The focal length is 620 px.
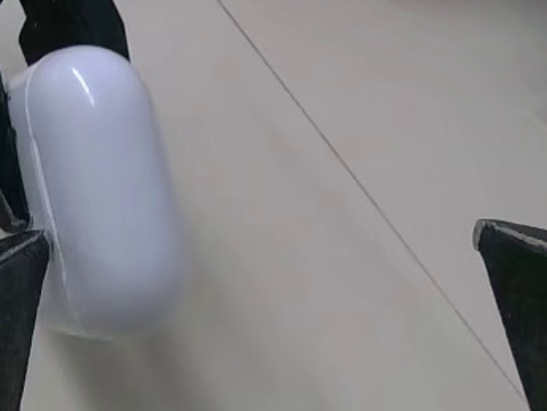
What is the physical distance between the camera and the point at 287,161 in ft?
1.061

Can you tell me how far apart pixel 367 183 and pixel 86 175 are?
242 mm

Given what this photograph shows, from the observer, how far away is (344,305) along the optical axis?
0.915 ft

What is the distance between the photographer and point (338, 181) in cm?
32.4

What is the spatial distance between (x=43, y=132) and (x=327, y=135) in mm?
251

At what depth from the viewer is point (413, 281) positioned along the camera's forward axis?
0.298 meters

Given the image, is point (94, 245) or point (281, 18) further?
point (281, 18)

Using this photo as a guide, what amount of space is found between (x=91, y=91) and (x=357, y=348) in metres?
0.193

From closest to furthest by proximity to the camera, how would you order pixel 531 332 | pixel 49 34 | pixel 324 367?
pixel 531 332 → pixel 49 34 → pixel 324 367

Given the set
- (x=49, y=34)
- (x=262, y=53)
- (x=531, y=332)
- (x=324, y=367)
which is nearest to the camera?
(x=531, y=332)

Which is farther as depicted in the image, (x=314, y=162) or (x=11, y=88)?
(x=314, y=162)

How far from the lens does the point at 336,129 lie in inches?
13.70

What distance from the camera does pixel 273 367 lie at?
251 mm

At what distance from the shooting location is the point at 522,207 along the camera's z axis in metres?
0.353

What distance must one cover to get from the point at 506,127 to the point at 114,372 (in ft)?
0.924

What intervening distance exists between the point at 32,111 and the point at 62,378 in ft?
0.486

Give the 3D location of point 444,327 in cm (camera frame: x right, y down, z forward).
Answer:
(7.6, 5.5, 28.7)

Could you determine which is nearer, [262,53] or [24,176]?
[24,176]

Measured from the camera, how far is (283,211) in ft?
0.991

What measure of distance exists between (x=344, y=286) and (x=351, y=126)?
106mm

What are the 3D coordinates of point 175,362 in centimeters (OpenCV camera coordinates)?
(-3.8, 6.1, 23.9)

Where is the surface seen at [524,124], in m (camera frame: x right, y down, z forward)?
(0.156, -0.051, 0.399)

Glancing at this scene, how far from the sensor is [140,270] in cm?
10.3
